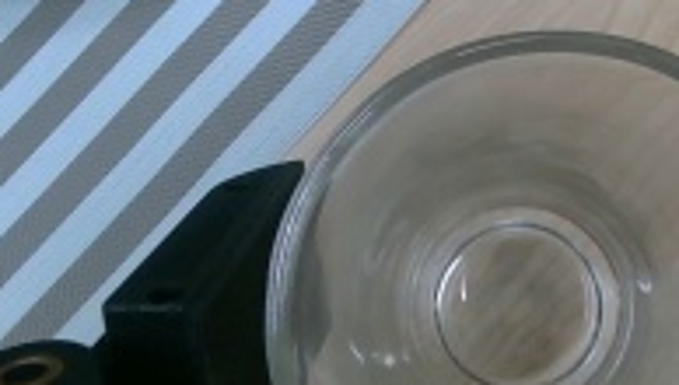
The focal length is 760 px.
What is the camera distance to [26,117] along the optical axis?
25.3cm

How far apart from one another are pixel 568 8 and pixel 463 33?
0.032 metres

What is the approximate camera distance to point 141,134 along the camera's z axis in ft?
0.795

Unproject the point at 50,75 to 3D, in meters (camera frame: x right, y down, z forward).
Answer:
(-0.087, -0.036, 0.253)

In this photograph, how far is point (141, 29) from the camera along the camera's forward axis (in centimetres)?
24.7

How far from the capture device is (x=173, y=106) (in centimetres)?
24.1

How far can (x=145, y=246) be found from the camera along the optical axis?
237mm

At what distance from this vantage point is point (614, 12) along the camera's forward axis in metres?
0.212

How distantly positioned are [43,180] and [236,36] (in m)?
0.072

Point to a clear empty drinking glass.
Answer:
(558, 313)

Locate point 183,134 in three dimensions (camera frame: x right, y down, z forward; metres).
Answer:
(-0.045, -0.017, 0.239)

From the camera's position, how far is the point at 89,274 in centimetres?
24.0

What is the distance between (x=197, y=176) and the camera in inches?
9.29

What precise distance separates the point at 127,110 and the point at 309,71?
0.057m

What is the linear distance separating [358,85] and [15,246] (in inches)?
4.47
